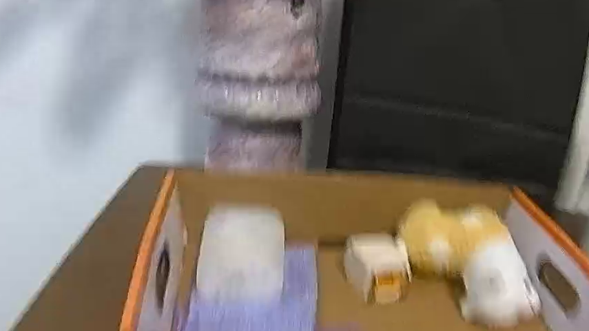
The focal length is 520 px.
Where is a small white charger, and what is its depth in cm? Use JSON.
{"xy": [375, 263], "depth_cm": 38.3}
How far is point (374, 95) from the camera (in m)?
0.470
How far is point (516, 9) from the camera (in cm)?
40.0
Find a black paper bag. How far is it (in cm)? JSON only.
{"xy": [465, 51], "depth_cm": 43.3}
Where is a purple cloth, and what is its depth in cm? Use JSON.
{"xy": [257, 315], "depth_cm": 36.1}
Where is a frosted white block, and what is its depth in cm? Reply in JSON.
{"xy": [241, 250], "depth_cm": 38.3}
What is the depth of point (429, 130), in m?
0.476
